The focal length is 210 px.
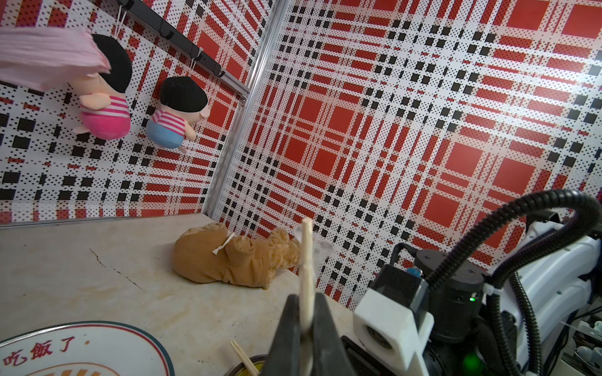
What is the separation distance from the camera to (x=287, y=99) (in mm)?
770

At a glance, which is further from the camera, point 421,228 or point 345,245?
point 345,245

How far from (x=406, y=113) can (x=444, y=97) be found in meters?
0.103

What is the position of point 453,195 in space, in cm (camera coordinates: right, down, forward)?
(41.2, 2.6, 58.4)

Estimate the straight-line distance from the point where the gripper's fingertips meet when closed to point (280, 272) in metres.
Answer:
0.558

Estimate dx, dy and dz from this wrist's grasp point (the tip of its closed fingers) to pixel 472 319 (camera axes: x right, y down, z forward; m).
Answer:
(0.157, 0.066, 0.101)

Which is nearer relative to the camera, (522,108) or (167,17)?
(167,17)

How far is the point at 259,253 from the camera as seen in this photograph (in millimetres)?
472

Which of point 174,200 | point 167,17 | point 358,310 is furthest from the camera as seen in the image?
point 174,200

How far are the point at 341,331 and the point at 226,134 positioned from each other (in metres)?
0.702

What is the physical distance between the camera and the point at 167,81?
1.699 ft

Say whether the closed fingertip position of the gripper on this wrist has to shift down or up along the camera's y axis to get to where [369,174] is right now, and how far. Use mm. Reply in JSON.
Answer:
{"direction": "up", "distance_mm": 84}

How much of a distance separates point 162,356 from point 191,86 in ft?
1.715

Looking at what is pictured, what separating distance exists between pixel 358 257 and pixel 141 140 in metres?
0.698

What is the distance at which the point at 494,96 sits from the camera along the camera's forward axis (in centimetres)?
56.4

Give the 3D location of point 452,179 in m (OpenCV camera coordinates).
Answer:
(0.411, -0.018, 0.586)

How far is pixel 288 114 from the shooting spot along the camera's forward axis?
2.513ft

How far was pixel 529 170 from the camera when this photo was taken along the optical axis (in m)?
0.532

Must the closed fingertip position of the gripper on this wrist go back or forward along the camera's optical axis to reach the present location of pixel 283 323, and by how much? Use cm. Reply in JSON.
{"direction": "back", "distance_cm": 2.0}

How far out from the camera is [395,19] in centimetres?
65.9

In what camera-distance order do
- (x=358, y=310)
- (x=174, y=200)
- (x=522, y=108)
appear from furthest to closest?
(x=174, y=200), (x=522, y=108), (x=358, y=310)

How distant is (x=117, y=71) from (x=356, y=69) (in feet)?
2.032

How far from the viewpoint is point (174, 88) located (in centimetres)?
51.3

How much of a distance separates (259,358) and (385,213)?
479 mm

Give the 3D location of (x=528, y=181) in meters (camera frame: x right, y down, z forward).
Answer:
(0.565, -0.010, 0.532)

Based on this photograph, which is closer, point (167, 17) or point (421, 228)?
point (167, 17)

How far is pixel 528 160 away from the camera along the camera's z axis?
1.751 ft
